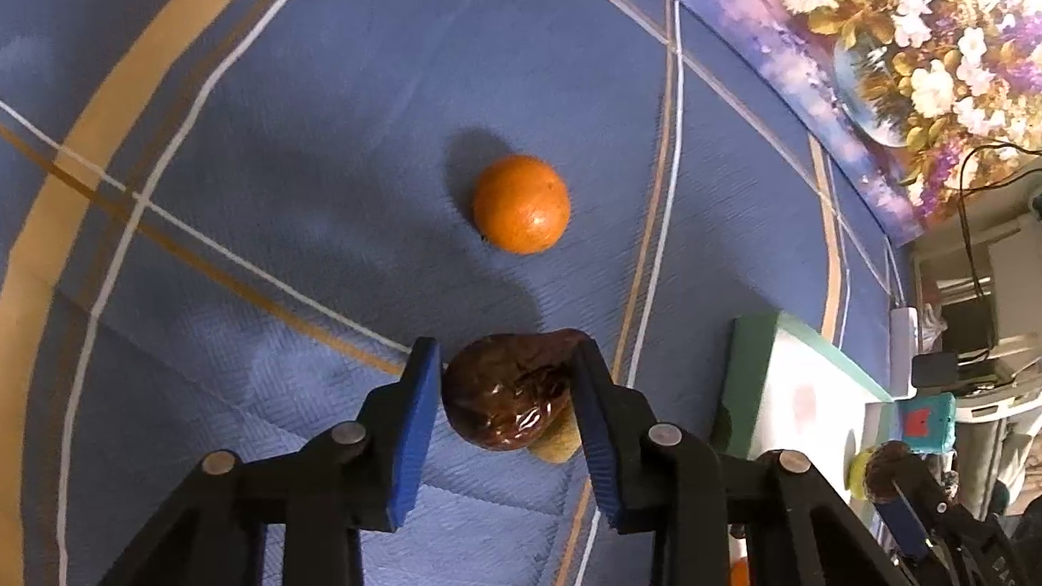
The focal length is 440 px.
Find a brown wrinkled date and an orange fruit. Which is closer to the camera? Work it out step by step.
Brown wrinkled date: pixel (502, 391), depth ~ 10.8 cm
Orange fruit: pixel (522, 209), depth ~ 14.5 cm
Depths: 10.8 < 14.5
Closer to the camera: brown wrinkled date
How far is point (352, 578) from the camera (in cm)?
4.4
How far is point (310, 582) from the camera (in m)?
0.041
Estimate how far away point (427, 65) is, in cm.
16.9
